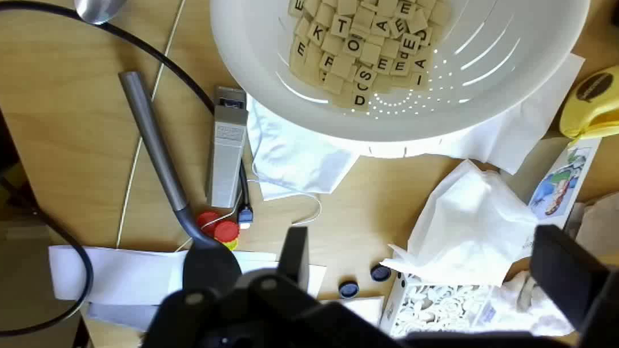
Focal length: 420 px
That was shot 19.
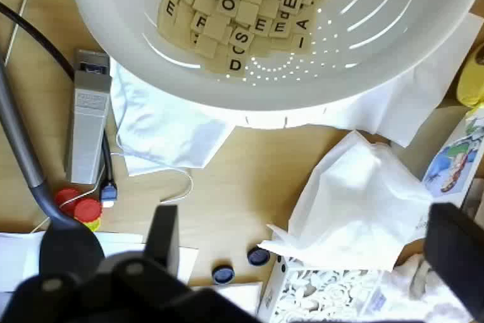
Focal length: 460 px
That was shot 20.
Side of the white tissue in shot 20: right.
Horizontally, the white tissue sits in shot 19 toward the right.
